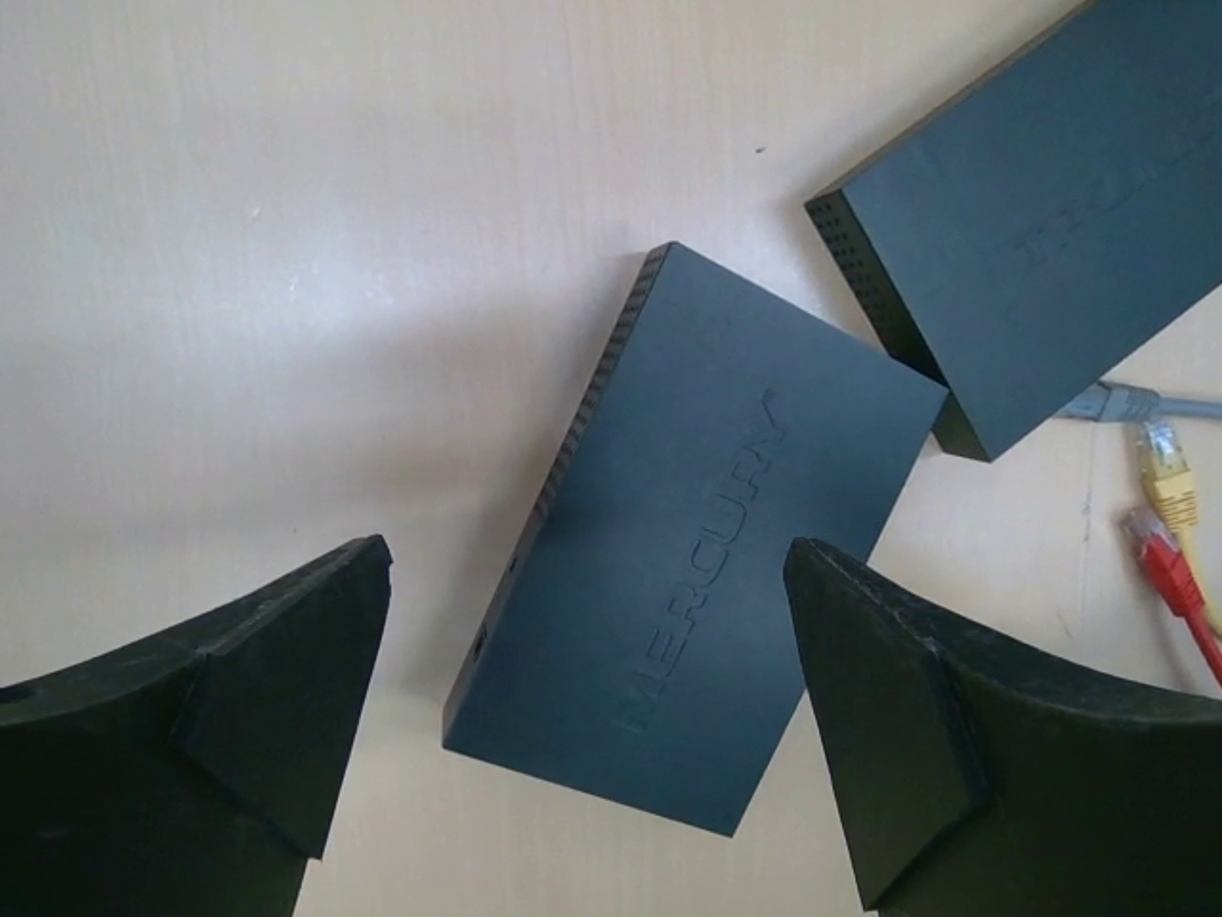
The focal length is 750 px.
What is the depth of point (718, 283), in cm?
20.7
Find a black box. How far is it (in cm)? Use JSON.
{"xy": [631, 677], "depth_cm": 22.2}
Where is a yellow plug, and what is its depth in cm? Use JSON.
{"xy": [1169, 482], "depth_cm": 26.8}
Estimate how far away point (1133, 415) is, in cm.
26.0
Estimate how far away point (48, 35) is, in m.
0.187
